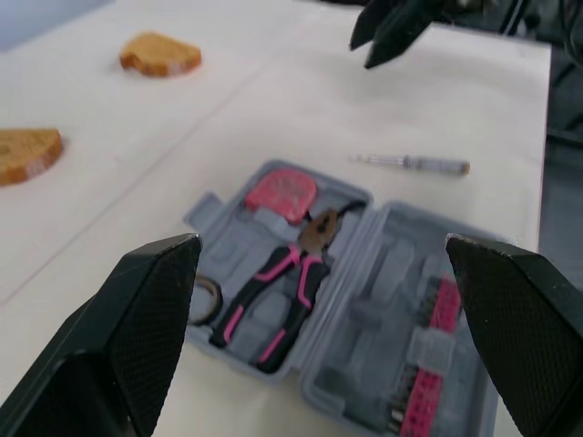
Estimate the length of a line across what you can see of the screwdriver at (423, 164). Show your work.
Physical span: about 13.0 cm
Endpoints: (351, 157), (469, 169)
Span in the image = sqrt((469 - 351)^2 + (169 - 157)^2) = 119 px
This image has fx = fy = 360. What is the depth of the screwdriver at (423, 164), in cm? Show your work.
Depth = focal length * physical span / span in the image = 360 * 13.0 / 119 = 39.3 cm
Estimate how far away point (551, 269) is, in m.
0.071
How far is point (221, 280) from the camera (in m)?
0.295
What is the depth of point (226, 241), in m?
0.319
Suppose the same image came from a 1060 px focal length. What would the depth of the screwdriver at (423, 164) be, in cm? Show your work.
Depth = focal length * physical span / span in the image = 1060 * 13.0 / 119 = 115.8 cm
